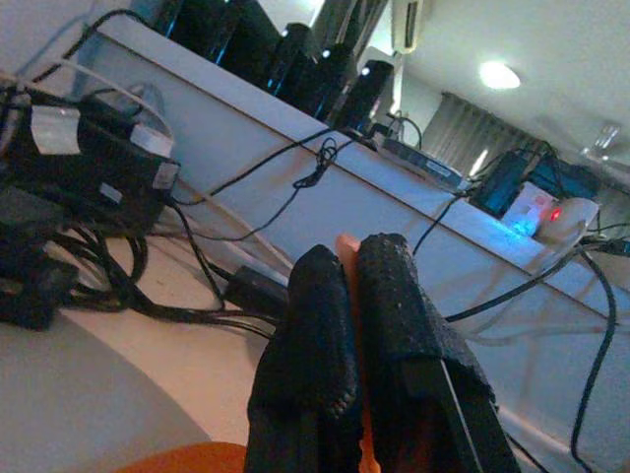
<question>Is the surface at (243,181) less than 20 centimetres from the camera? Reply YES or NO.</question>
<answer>NO</answer>
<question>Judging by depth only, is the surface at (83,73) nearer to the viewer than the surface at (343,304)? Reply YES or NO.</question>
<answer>NO</answer>
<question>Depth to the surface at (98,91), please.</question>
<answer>48.2 centimetres</answer>
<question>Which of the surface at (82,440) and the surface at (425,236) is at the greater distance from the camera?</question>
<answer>The surface at (425,236)</answer>
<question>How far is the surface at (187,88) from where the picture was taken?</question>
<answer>53.7 centimetres</answer>
